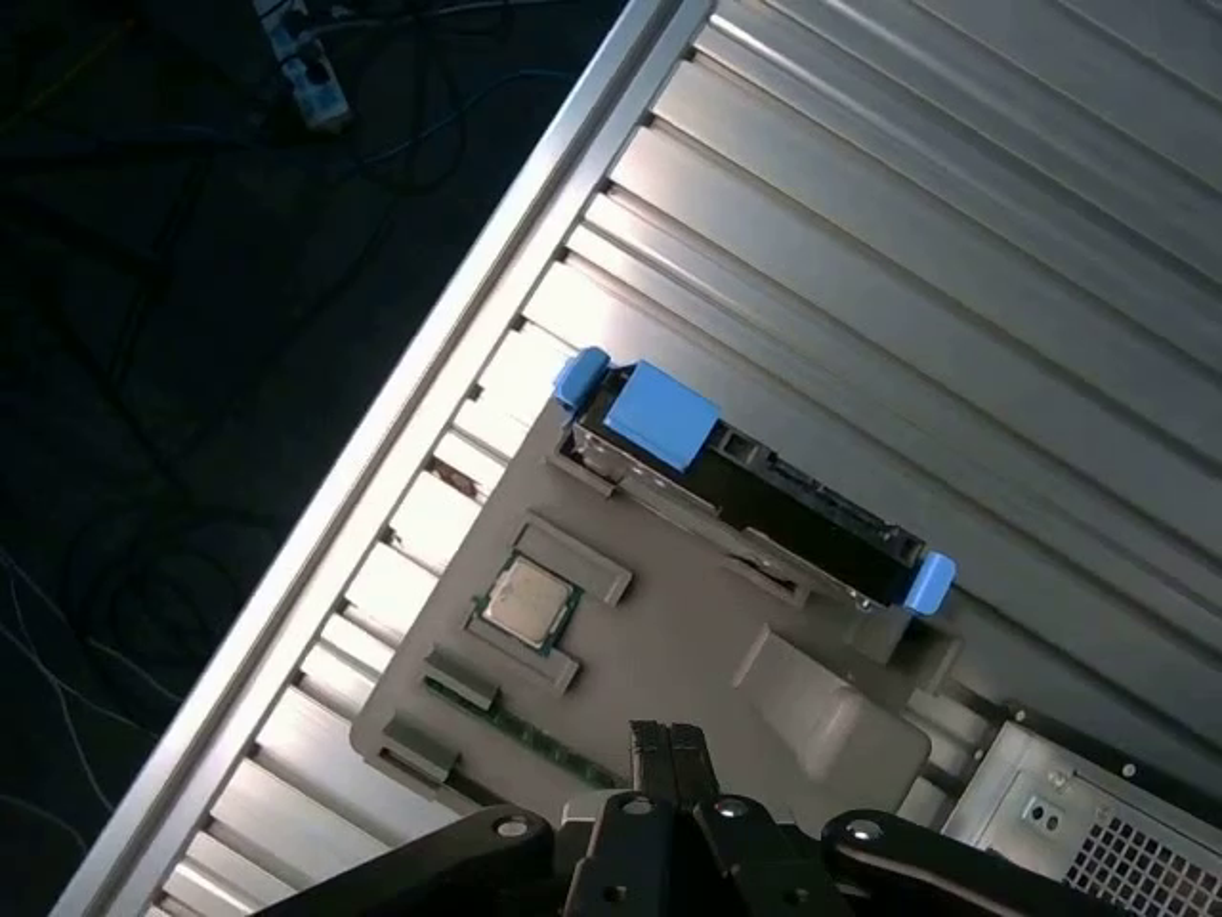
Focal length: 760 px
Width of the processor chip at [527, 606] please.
~36 millimeters
